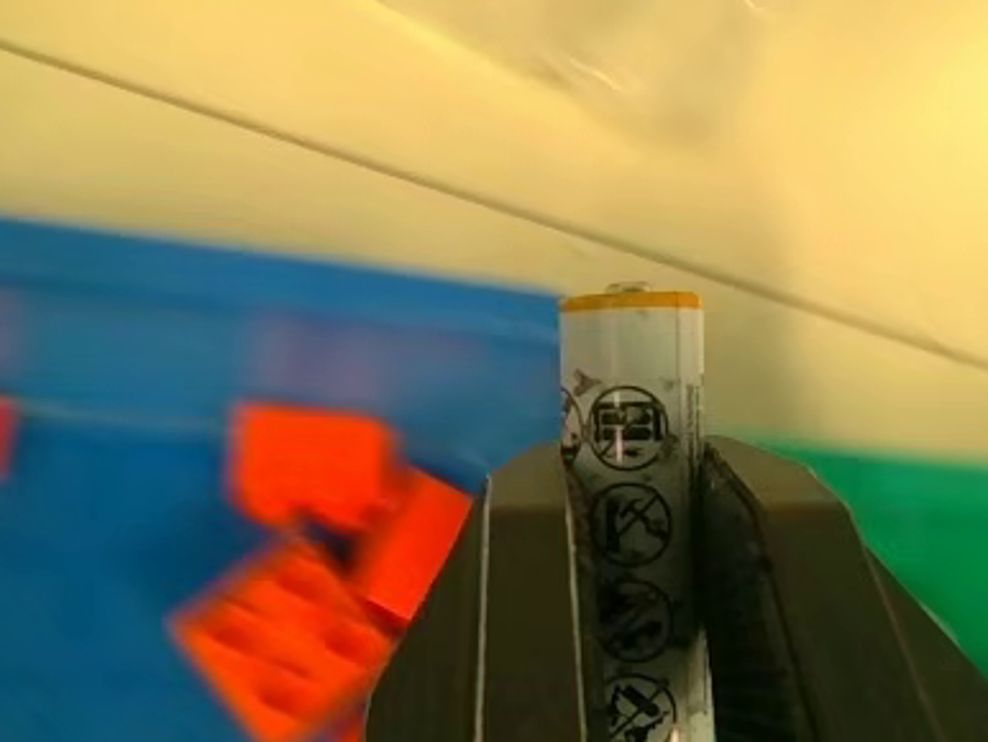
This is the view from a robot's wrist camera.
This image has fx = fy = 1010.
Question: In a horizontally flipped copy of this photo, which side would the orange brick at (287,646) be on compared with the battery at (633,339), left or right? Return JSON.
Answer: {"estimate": "right"}

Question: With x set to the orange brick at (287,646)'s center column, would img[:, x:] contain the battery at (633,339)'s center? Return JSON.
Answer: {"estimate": "yes"}

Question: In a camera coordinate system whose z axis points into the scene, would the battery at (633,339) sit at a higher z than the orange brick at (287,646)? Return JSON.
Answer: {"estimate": "no"}

